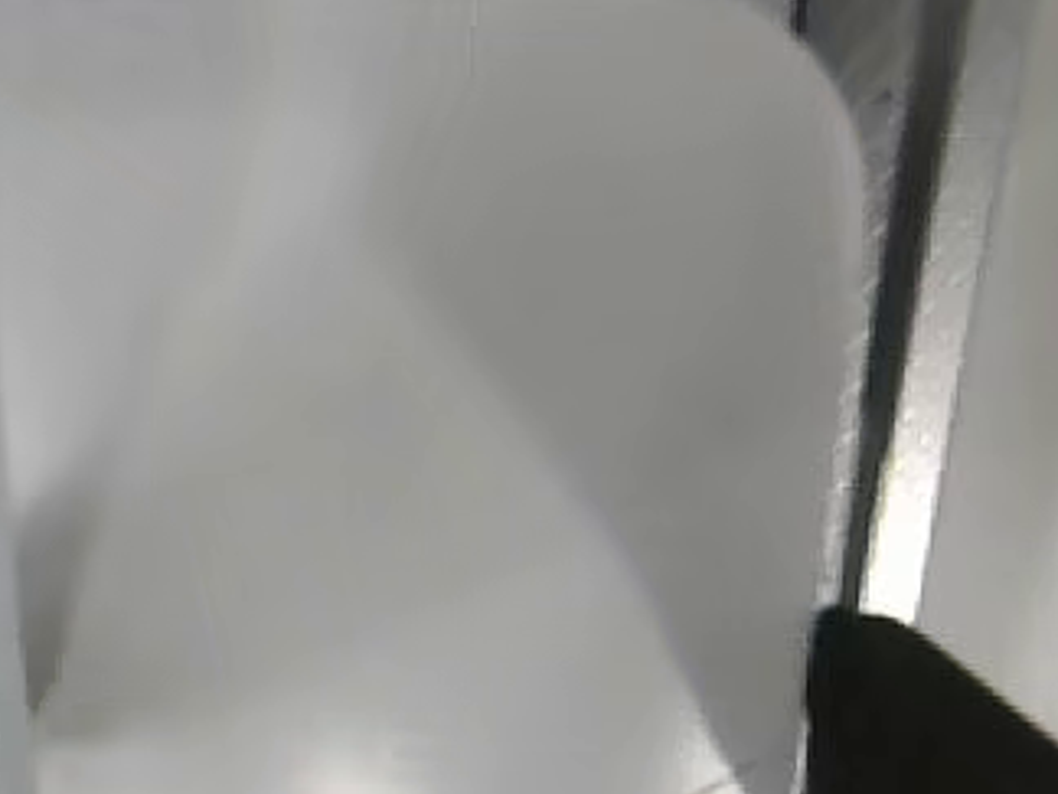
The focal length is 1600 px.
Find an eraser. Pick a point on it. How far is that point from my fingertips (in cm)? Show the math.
Where the fingertips would meet: at (384, 721), depth ≈ 12.1 cm
Eraser: at (426, 508), depth ≈ 12.4 cm
Forward = object depth - fingertip depth = 12.4 - 12.1 = 0.3 cm
Right of the fingertips ≈ 0.3 cm
Down from the fingertips ≈ -1.6 cm
Straight-line distance = √(forward² + right² + down²) = √(0.3² + 0.3² + (-1.6)²) = 1.7 cm
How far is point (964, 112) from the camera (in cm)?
13.8
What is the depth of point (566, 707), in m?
0.13
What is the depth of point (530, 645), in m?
0.13
